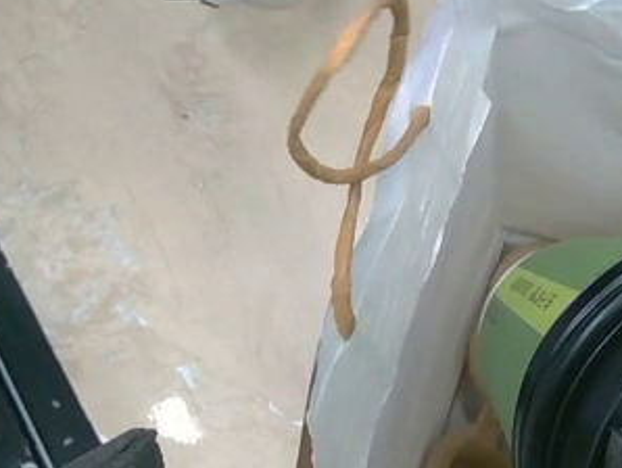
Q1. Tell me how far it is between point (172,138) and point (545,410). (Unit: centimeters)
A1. 49 centimeters

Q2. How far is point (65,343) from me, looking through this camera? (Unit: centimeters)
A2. 56 centimeters

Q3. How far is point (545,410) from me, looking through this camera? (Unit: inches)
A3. 6 inches

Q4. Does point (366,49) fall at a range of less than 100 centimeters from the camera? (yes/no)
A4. Yes

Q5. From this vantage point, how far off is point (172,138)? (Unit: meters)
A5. 0.62 meters

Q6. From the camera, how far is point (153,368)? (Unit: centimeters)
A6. 54 centimeters

